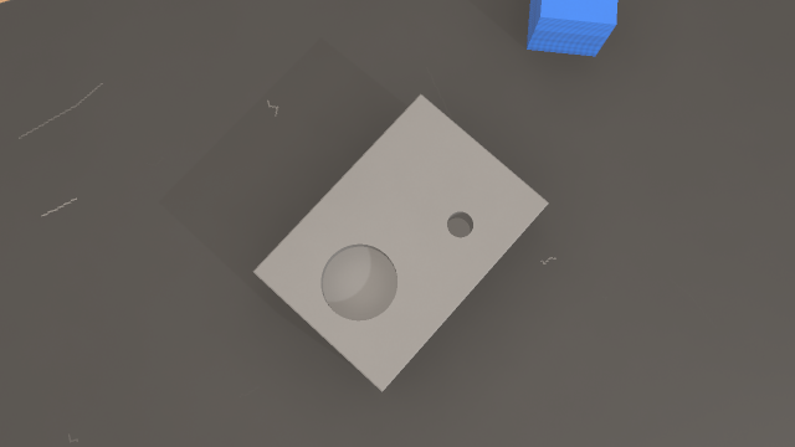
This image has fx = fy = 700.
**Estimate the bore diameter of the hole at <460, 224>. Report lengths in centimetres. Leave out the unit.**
1.0

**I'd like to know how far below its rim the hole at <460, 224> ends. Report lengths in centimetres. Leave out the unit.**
1.3

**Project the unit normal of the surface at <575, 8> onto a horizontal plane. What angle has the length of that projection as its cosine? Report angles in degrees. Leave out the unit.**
90

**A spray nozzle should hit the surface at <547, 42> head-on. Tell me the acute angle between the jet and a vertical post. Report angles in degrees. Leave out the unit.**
90

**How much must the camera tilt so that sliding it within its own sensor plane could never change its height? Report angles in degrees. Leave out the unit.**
11

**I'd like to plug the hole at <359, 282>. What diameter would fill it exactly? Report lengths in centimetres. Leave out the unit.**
2.9

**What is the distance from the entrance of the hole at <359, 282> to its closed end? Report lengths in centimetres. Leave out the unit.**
0.6

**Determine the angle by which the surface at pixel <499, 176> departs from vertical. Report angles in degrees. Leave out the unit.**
90

